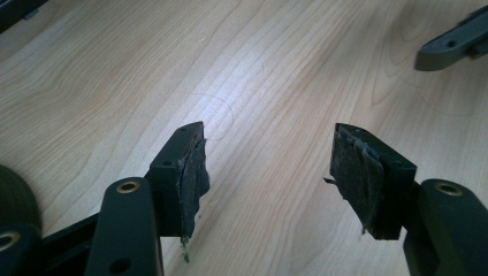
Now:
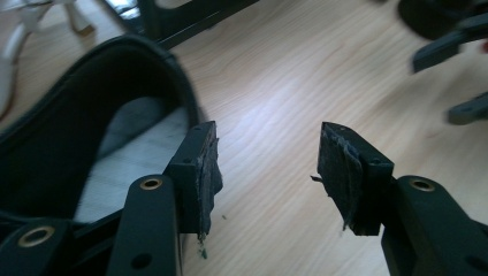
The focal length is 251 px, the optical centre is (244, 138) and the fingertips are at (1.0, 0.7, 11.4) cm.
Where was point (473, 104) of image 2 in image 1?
[457, 33]
